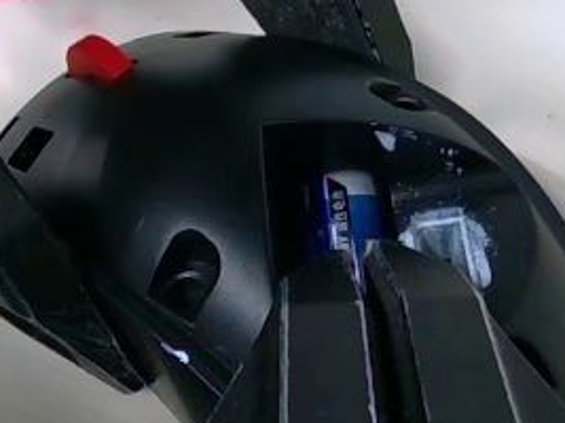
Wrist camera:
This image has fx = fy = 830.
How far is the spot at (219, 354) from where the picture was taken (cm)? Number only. 10.2
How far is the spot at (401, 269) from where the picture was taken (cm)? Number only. 8.0
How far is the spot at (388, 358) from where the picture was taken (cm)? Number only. 7.2
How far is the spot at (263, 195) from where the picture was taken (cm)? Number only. 10.9
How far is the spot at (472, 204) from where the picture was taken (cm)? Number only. 11.6
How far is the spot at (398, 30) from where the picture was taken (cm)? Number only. 13.9
